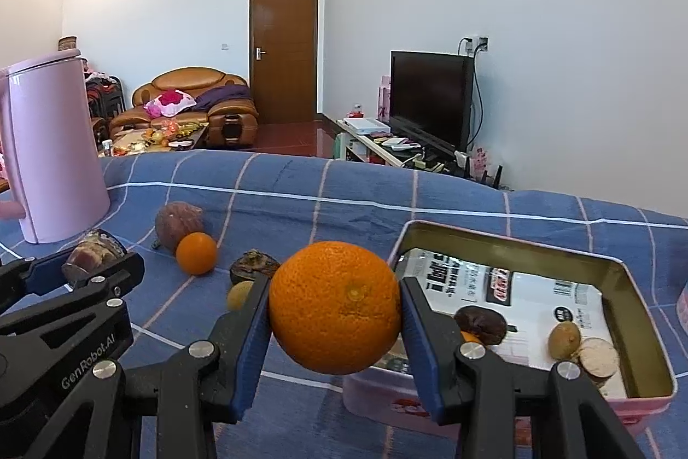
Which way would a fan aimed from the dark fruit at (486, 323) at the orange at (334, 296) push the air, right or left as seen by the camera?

left

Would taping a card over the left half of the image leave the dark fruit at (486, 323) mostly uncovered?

yes

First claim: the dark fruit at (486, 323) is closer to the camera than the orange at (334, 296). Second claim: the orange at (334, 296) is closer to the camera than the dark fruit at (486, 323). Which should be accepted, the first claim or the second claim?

the second claim

